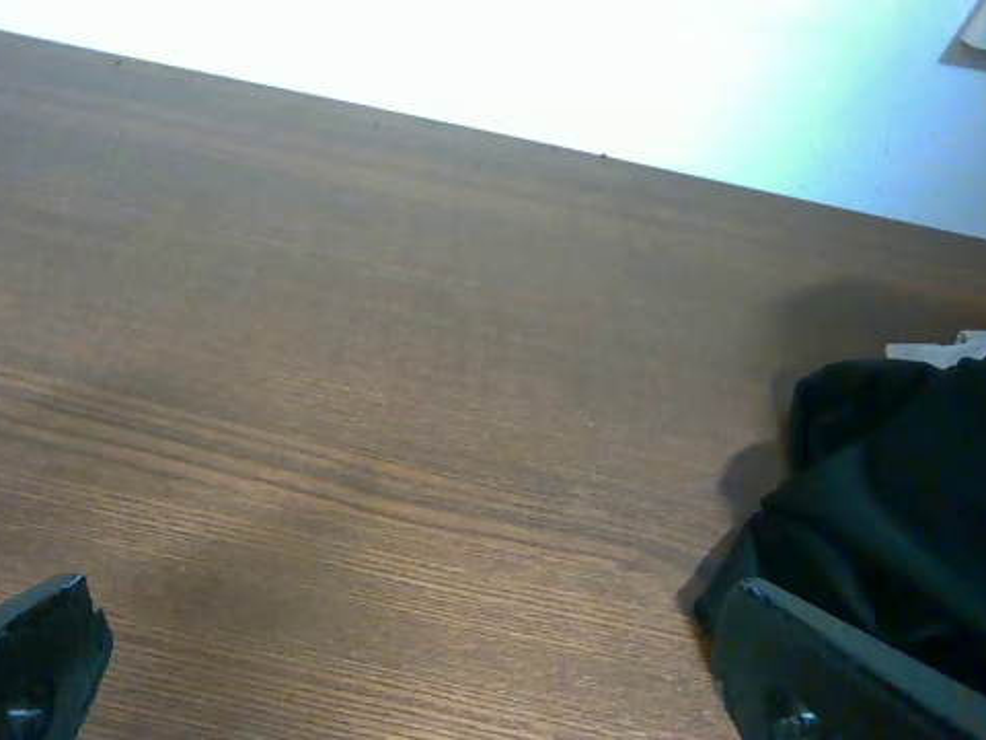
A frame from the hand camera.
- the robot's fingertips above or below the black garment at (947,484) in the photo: below
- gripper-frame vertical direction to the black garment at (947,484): down
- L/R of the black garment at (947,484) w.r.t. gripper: right
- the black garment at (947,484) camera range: 25cm
